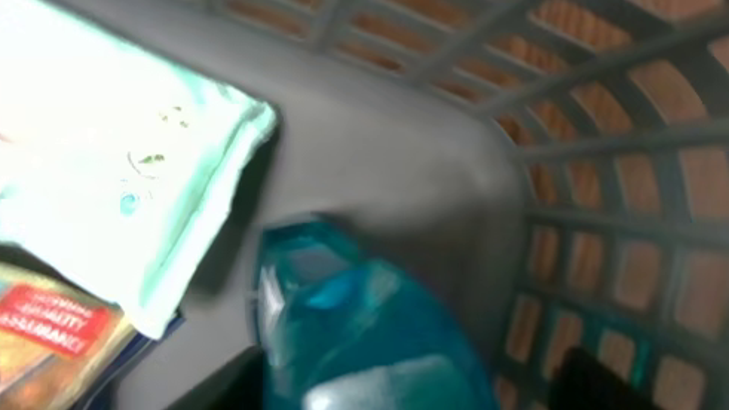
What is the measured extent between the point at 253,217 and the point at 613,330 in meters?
0.13

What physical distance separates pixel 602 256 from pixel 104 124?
0.16 metres

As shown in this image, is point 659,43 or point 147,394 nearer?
point 659,43

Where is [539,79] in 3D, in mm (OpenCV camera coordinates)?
(53, -38, 141)

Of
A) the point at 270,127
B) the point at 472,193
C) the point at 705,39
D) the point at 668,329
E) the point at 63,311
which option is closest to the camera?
the point at 705,39

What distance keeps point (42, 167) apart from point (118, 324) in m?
0.05

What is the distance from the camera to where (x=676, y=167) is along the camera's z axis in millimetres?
128

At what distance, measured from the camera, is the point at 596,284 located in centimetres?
15.9

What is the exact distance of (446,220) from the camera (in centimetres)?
20.0

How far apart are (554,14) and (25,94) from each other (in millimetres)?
142

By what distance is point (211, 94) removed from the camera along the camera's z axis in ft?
0.54

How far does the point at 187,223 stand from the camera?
15.6cm

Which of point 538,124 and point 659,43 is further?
point 538,124

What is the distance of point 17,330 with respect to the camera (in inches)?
5.66

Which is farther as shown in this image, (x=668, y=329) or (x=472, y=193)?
(x=472, y=193)

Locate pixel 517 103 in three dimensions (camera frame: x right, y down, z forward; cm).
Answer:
(5.3, -3.5, 16.3)

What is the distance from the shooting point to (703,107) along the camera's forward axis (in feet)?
0.36

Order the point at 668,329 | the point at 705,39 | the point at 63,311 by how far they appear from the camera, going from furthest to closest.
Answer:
the point at 63,311 > the point at 668,329 > the point at 705,39

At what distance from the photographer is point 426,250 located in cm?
19.9

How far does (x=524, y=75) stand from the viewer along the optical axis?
0.14 metres

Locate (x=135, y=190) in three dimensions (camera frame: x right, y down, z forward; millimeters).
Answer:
(-67, -4, 149)

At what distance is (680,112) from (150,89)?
0.502 feet
